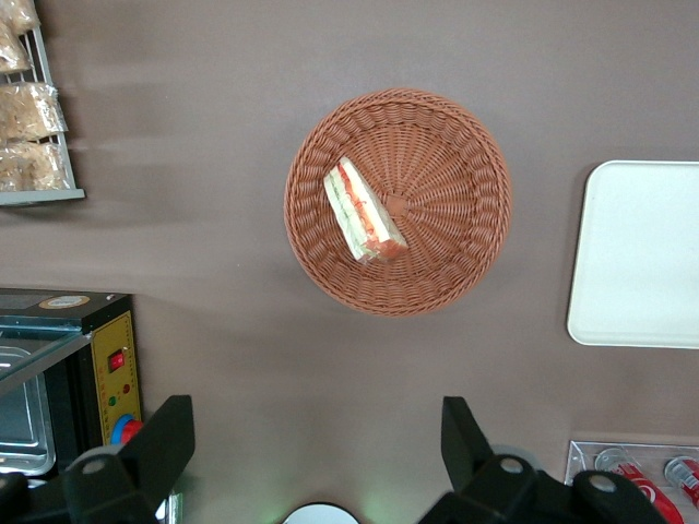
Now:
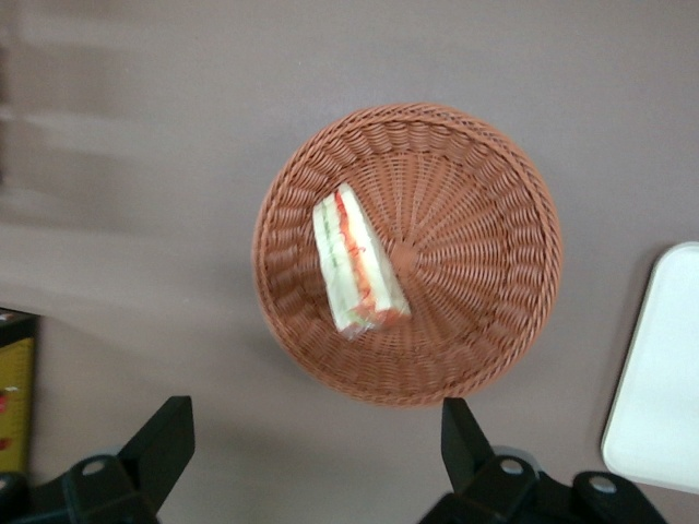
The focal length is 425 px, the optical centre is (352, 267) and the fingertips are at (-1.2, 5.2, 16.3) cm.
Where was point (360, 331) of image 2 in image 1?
[372, 260]
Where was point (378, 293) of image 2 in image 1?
[380, 230]
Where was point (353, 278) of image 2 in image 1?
[360, 223]
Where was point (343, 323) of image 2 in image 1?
[358, 254]
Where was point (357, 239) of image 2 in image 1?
[359, 196]
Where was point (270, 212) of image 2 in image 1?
[293, 187]
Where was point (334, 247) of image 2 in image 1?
[344, 204]
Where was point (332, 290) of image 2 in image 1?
[347, 234]
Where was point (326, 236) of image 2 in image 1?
[336, 197]
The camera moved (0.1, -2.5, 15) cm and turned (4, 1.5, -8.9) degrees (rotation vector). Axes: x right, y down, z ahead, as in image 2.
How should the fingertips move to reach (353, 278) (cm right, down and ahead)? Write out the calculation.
Same point in image 1: (360, 223)
Lens distortion: small
With the camera's turn undone = (360, 223) rotated by (-4, -1.5, 8.9) degrees = (353, 254)
Shift in y = 254 - 278 = -24 px
Pixels from centre = 254 - 267 = -13 px
Depth = (focal length * move down - pixels from centre * move ahead) / shift = (425 * (-2.5) - (-13) * 15) / (-24) = (-1062.5 - (-195)) / (-24) = -867.5 / (-24) = 36.1 cm
Right of the camera = (x - centre x) * depth / focal length = (353 - 352) * 36.1 / 425 = 0.1 cm
Down from the camera = (y - centre y) * depth / focal length = (278 - 267) * 36.1 / 425 = 0.9 cm
From the fingertips = (right, down, depth) - fingertips = (0.1, 0.9, 36.1) - (-1.2, 5.2, 16.3) = (1.3, -4.3, 19.8) cm
Between the fingers? no
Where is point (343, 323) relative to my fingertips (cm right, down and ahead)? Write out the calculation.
Same point in image 1: (358, 254)
Lens distortion: small
With the camera's turn undone = (358, 254) rotated by (-4, -1.5, 8.9) degrees = (347, 284)
Shift in y = 284 - 323 = -39 px
Pixels from centre = 284 - 267 = 17 px
Depth = (focal length * move down - pixels from centre * move ahead) / shift = (425 * (-2.5) - 17 * 15) / (-39) = (-1062.5 - 255) / (-39) = -1317.5 / (-39) = 33.8 cm
Right of the camera = (x - centre x) * depth / focal length = (343 - 352) * 33.8 / 425 = -0.7 cm
Down from the camera = (y - centre y) * depth / focal length = (323 - 267) * 33.8 / 425 = 4.5 cm
From the fingertips = (right, down, depth) - fingertips = (-0.7, 4.5, 33.8) - (-1.2, 5.2, 16.3) = (0.5, -0.7, 17.5) cm
Between the fingers? no
